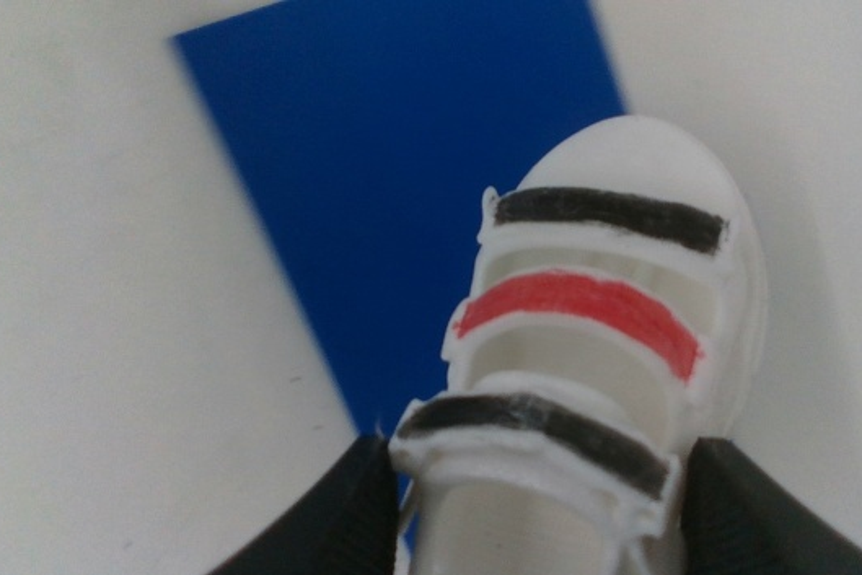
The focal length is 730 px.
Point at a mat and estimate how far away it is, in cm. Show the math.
Position in the image: (387, 196)
Opposite edges: (271, 240), (613, 78)
Apparent size = √((613 − 271)² + (240 − 78)²) = 378 px
Actual size ≈ 9.7 cm
Depth = focal length × actual size / apparent size = 730 × 9.7 / 378 = 18.7 cm
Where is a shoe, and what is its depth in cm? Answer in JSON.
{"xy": [606, 310], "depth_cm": 11.1}
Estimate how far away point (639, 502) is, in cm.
10.0
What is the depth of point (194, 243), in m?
0.170
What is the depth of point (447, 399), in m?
0.105
